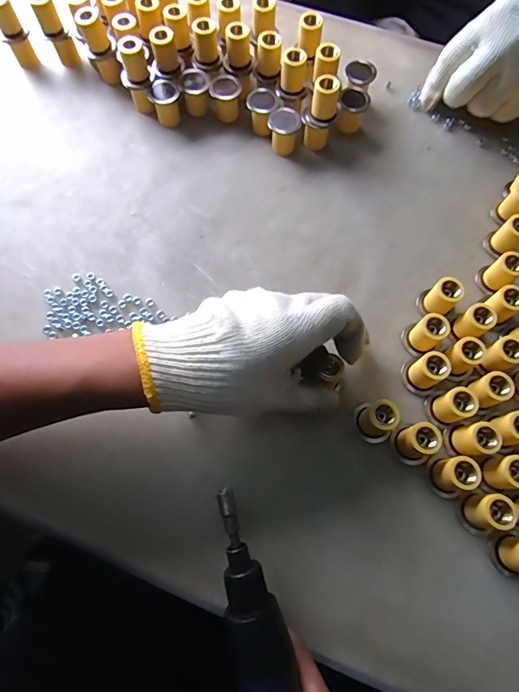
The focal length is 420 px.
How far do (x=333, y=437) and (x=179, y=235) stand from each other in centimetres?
22.1

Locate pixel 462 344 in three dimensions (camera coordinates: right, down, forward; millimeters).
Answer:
(154, -1, 316)

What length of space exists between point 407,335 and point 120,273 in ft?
0.819

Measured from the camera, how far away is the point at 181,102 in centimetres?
42.2

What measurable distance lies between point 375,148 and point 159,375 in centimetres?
32.5

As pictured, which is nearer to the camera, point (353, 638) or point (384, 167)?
point (353, 638)

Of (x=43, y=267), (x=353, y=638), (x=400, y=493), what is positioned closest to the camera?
(x=353, y=638)

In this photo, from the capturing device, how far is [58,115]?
431 millimetres

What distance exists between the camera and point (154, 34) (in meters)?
0.380

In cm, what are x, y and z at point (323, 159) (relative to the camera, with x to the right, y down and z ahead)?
(6.4, -18.5, 41.5)

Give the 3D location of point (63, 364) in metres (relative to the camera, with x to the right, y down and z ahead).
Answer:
(-0.115, 0.011, 0.247)

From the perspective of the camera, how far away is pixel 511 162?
409 mm

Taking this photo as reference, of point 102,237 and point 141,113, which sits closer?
point 102,237

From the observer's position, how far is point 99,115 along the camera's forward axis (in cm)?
43.5

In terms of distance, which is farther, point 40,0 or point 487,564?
point 40,0

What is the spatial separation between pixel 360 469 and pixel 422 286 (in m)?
0.168

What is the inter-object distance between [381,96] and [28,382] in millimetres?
430

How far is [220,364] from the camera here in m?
0.251

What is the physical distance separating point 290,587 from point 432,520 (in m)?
0.111

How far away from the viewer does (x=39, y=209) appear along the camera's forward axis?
15.23 inches

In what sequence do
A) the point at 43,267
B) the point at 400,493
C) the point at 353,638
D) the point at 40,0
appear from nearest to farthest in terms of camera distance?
1. the point at 353,638
2. the point at 400,493
3. the point at 43,267
4. the point at 40,0

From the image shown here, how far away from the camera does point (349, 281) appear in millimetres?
369

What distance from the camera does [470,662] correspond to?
0.883 feet
